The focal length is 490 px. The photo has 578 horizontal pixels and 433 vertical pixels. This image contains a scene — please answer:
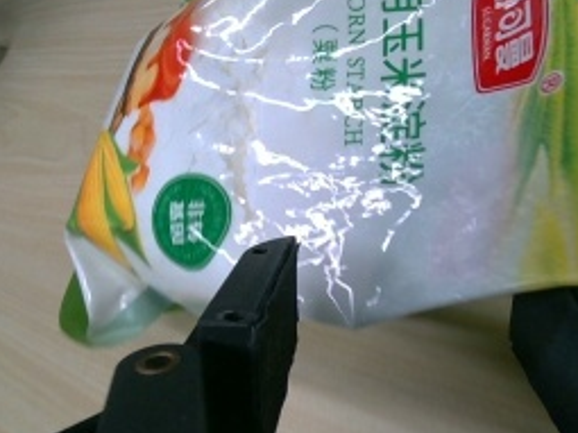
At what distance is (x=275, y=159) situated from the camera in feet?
0.395

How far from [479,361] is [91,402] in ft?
0.487

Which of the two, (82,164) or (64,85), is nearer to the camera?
(82,164)

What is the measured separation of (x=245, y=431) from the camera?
0.240 feet

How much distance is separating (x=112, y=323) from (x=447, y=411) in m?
0.108

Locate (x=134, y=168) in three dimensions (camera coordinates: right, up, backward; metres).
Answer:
(-0.045, 0.014, -0.157)

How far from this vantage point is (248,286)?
0.267 feet

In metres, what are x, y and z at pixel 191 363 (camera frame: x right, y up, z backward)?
(-0.013, -0.020, -0.067)

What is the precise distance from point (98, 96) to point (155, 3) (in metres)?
0.068

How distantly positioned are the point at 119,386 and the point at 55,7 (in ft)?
1.394

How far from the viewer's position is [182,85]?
148mm

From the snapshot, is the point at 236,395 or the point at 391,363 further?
the point at 391,363

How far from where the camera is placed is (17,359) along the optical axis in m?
0.237

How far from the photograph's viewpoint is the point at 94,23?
0.358 meters

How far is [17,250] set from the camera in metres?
0.279

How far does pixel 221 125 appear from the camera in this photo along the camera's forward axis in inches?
5.38

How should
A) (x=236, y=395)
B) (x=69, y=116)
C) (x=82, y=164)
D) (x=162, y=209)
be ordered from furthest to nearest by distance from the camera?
(x=69, y=116), (x=82, y=164), (x=162, y=209), (x=236, y=395)

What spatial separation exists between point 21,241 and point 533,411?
0.869 feet

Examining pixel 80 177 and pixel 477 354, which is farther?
pixel 80 177

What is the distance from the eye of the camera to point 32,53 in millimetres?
396

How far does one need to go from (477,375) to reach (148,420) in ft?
0.292

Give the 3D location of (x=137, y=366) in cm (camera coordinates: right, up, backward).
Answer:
(-2.0, -2.0, -6.8)

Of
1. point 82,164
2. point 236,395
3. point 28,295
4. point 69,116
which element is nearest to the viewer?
point 236,395
